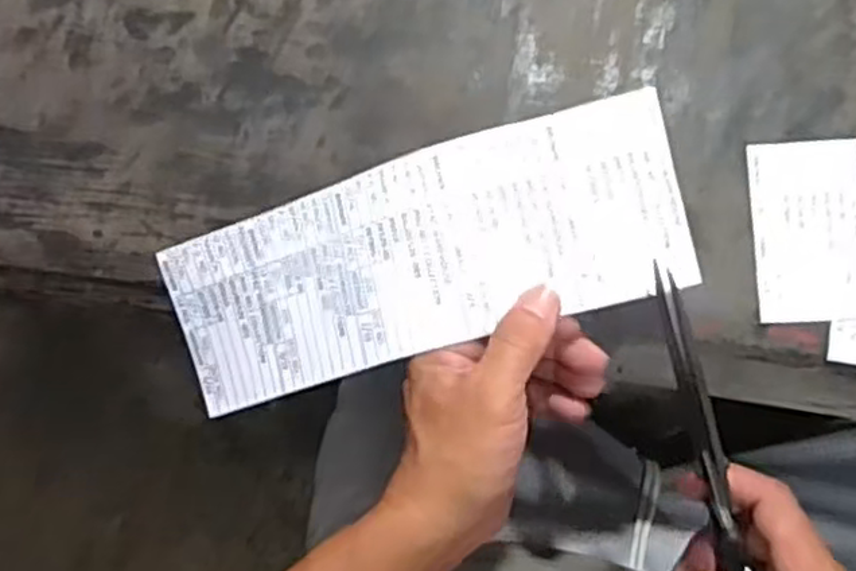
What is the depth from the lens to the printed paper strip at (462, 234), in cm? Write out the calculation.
Edges: (179, 322), (678, 182)
Real size parallel to the image plane ≈ 24.3 cm
Size in the image = √((678 - 179)² + (322 - 182)²) = 518 px
Focal length ≈ 870 px
Distance = focal length · real size / size in the image = 870 · 24.3 / 518 = 40.8 cm
